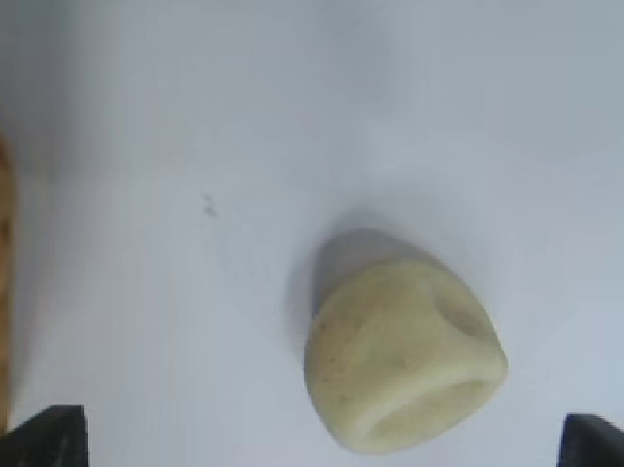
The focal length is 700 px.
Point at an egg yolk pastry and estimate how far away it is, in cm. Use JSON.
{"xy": [405, 356], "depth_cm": 19.9}
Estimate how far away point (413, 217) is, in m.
0.224
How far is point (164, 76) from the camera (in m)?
0.218
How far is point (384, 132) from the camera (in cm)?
21.8
